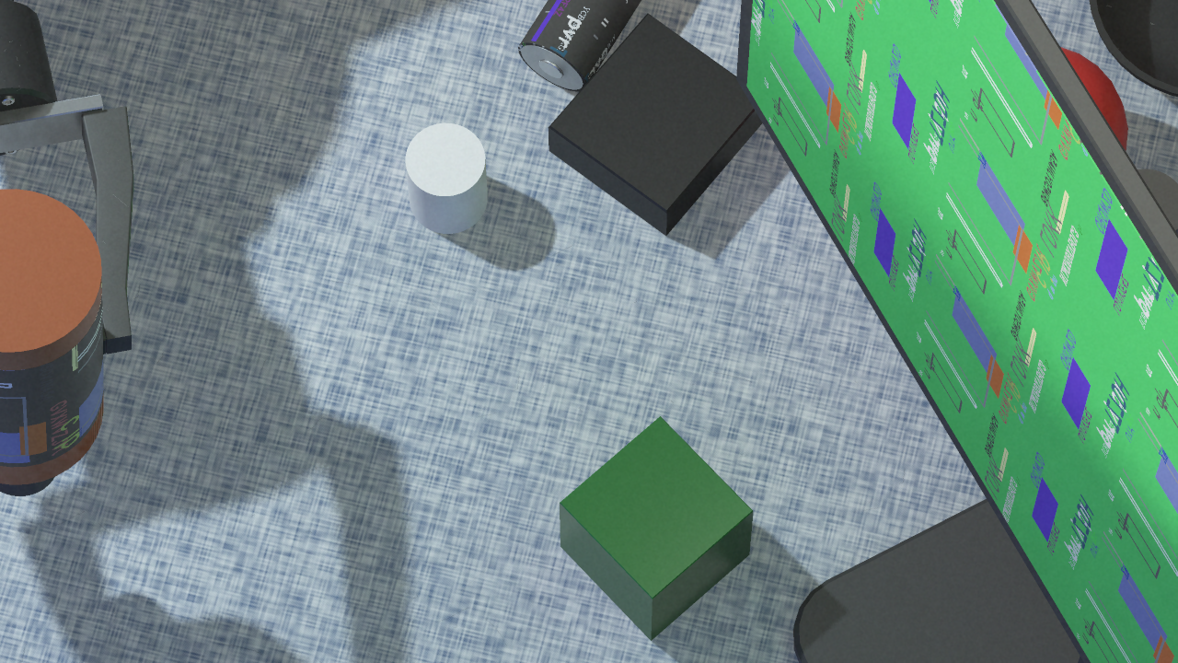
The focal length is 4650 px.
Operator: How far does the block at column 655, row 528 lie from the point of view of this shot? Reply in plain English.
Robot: About 1.81 m from the camera.
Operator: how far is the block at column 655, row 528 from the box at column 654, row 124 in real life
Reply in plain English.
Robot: Roughly 0.19 m in a straight line.
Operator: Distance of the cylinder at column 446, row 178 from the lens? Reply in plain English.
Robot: Roughly 1.88 m.
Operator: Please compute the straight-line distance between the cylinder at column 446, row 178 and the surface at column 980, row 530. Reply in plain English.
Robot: The distance is about 0.26 m.
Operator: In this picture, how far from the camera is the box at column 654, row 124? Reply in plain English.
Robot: Roughly 1.91 m.
